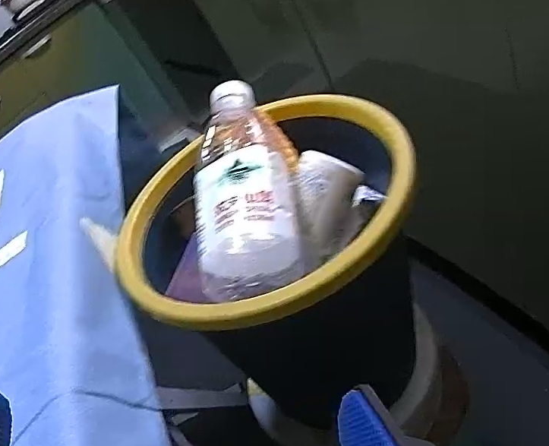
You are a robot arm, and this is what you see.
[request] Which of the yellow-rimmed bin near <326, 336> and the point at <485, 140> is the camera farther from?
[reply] point at <485, 140>
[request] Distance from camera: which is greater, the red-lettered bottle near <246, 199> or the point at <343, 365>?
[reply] point at <343, 365>
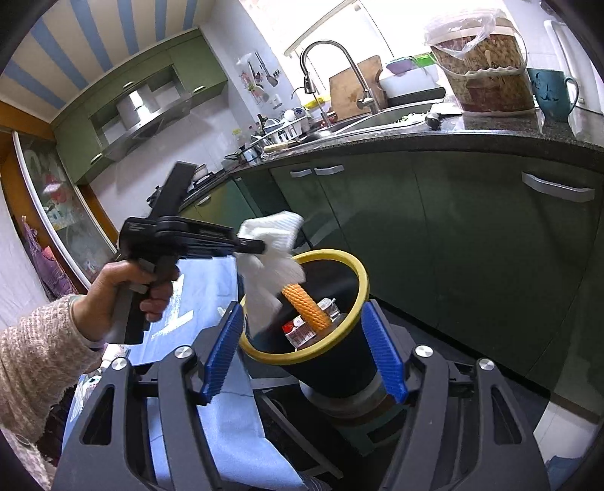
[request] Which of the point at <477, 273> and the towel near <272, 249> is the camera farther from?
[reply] point at <477, 273>
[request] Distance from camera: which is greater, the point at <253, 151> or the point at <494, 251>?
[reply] point at <253, 151>
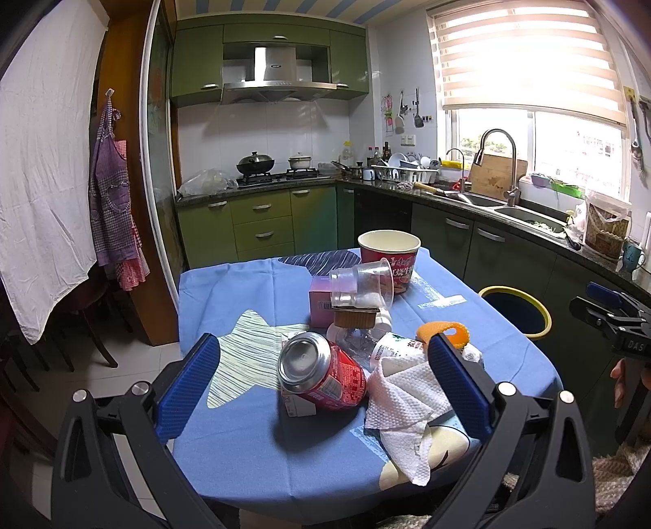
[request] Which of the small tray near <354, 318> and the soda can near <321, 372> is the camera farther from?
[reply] small tray
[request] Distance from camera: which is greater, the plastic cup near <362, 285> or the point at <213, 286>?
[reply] point at <213, 286>
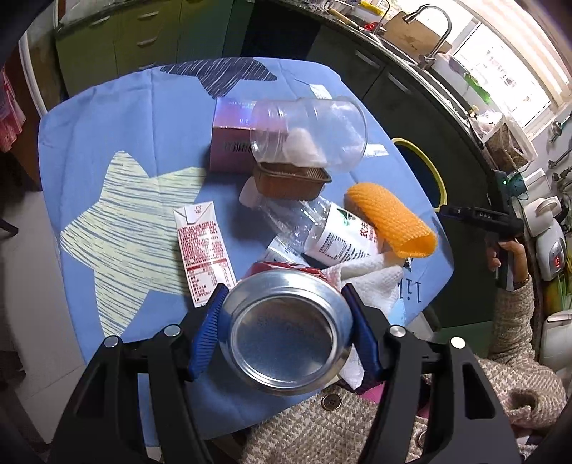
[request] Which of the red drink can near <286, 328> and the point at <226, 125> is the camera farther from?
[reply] point at <226, 125>
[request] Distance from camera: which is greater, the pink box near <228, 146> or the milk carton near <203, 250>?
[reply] pink box
